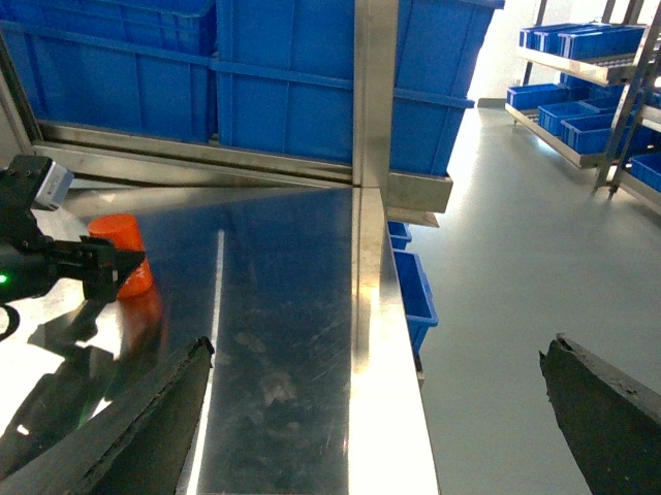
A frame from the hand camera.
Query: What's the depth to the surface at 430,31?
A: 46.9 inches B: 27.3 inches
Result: B
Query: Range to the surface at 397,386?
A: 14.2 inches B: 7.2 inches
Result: A
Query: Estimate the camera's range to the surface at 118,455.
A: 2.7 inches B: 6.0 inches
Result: A
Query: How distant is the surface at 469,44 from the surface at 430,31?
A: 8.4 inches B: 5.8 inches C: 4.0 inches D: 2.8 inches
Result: D
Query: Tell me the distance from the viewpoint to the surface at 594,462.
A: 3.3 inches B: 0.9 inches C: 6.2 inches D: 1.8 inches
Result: A
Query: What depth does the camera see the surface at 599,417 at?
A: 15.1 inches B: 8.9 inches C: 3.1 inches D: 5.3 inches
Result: C
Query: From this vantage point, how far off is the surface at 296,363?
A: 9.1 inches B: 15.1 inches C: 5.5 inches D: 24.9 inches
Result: B
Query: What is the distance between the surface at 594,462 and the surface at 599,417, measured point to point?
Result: 0.5 inches
